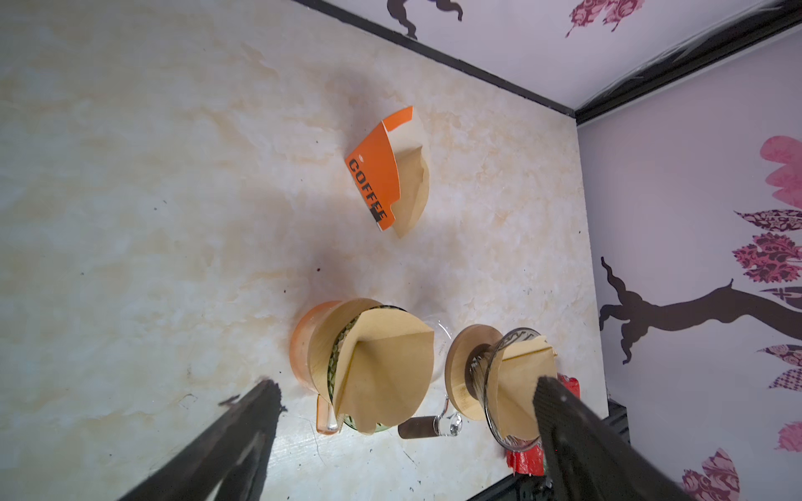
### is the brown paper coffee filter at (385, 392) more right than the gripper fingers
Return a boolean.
False

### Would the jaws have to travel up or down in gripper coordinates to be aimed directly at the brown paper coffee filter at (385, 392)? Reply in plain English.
In the gripper frame, the vertical direction toward the brown paper coffee filter at (385, 392) is down.

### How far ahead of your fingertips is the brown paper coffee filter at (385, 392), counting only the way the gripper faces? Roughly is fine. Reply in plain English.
Along where the gripper points, the separation between its tips and the brown paper coffee filter at (385, 392) is 4 inches.

